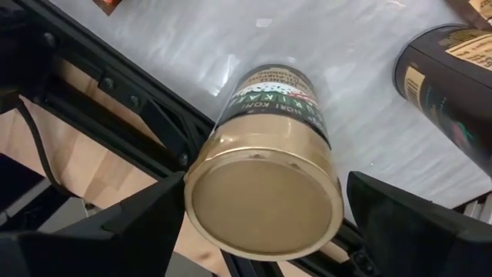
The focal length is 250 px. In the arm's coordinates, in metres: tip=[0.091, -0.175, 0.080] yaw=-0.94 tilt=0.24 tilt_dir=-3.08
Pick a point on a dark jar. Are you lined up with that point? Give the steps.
Dark jar: pixel (450, 77)
Where the gripper would land: (270, 184)
Gap right in the image ≈ 0.076 m
Gap up in the image ≈ 0.040 m
Image right, in the arm's axes = (cos(yaw), sin(yaw)) = (cos(-0.94), sin(-0.94)) = (0.590, -0.808)
Image up, in the arm's axes = (-sin(yaw), cos(yaw)) = (0.808, 0.590)
Move = gap right * image right + gap up * image up = 0.076 * (0.590, -0.808) + 0.040 * (0.808, 0.590) = (0.077, -0.038) m
Goal = tip + move = (0.091, -0.175) + (0.077, -0.038) = (0.168, -0.213) m
Length of the move = sqrt(0.077^2 + (-0.038)^2) = 0.086 m
Lined up (within 0.02 m)? 0.086 >= 0.02, so no
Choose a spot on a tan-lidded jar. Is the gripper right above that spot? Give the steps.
Tan-lidded jar: pixel (265, 195)
Where the gripper would land: (270, 184)
Gap right in the image ≈ -0.001 m
Gap up in the image ≈ 0.009 m (measured parallel to the ground, though from here the point appears below the landing spot)
Image right, in the arm's axes = (cos(yaw), sin(yaw)) = (cos(-0.94), sin(-0.94)) = (0.590, -0.808)
Image up, in the arm's axes = (-sin(yaw), cos(yaw)) = (0.808, 0.590)
Move = gap right * image right + gap up * image up = -0.001 * (0.590, -0.808) + 0.009 * (0.808, 0.590) = (0.007, 0.006) m
Goal = tip + move = (0.091, -0.175) + (0.007, 0.006) = (0.098, -0.169) m
Length of the move = sqrt(0.007^2 + 0.006^2) = 0.009 m
Lined up (within 0.02 m)? 0.009 < 0.02, so yes
